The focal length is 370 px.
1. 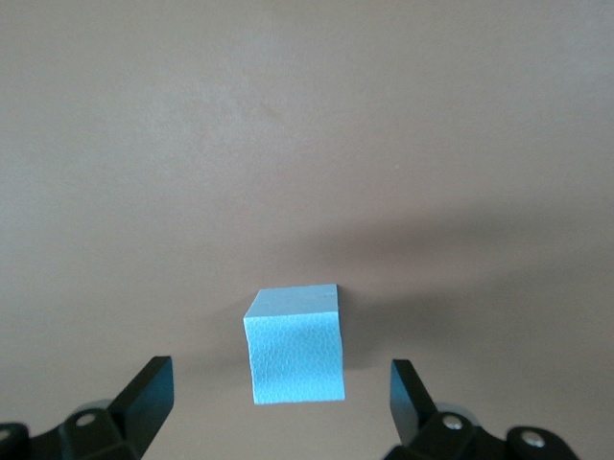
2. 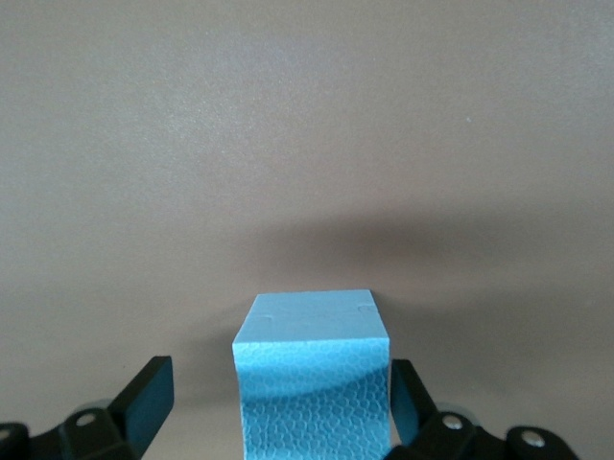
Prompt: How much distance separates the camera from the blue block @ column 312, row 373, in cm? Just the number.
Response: 13.3

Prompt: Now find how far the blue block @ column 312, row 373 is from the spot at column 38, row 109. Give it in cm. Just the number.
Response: 18.8

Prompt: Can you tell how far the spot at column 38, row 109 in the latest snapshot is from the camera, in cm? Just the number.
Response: 18.7

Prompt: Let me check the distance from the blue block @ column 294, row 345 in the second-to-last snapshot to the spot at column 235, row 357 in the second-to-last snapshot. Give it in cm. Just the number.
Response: 9.5

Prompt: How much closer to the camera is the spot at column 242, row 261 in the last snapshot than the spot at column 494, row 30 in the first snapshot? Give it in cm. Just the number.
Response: 6.0

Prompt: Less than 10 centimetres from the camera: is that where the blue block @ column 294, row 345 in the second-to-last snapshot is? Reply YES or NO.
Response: NO

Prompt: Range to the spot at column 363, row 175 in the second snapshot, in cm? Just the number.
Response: 18.7

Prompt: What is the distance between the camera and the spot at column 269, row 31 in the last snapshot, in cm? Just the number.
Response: 17.9

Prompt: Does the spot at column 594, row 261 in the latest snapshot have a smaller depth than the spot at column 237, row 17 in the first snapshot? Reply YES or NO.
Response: YES

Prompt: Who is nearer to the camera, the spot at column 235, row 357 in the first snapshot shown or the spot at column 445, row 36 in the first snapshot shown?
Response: spot at column 445, row 36 in the first snapshot shown

